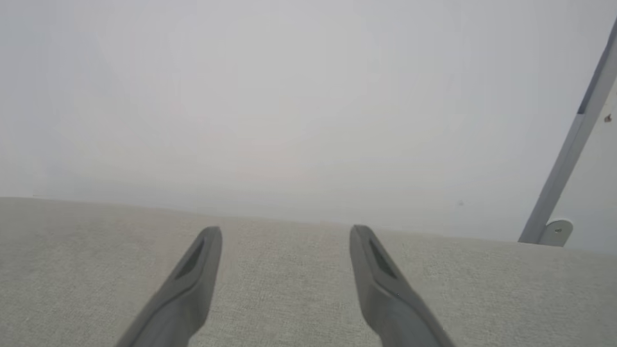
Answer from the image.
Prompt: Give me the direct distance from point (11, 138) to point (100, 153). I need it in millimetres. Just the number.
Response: 207

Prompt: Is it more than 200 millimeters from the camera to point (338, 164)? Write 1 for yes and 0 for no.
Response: 1

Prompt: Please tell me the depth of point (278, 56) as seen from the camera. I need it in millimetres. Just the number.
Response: 447

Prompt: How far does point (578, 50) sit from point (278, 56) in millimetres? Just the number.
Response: 375

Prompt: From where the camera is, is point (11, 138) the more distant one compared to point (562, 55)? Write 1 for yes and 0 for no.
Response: 1

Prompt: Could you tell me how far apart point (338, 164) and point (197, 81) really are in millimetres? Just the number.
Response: 256

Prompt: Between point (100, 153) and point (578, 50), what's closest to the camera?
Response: point (578, 50)

